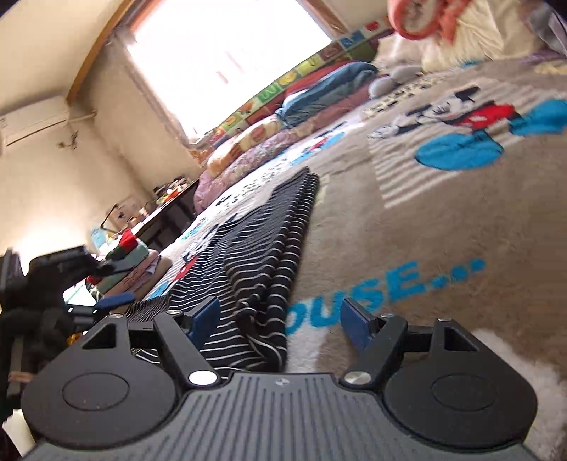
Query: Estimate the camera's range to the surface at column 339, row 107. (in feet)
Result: 3.8 feet.
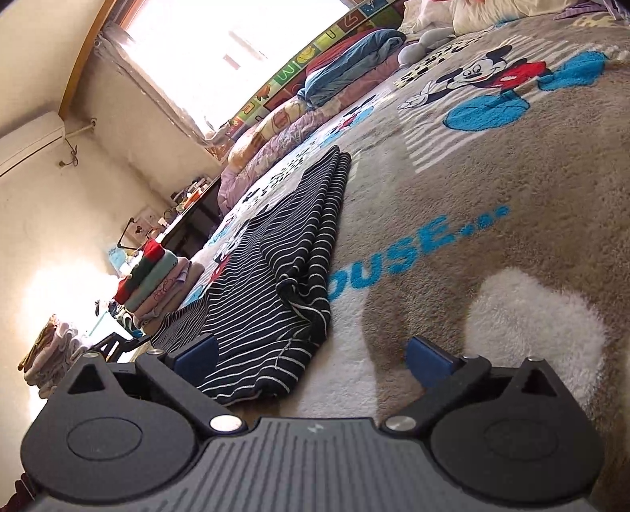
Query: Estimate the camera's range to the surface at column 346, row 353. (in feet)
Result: 0.5 feet.
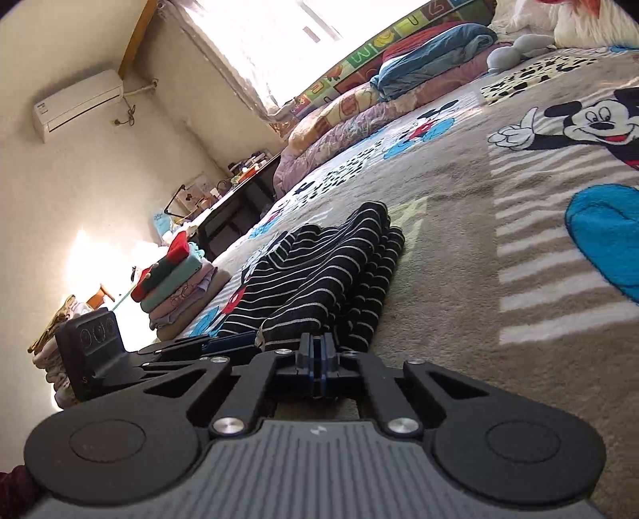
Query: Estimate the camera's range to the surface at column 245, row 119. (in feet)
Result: 6.5 feet.
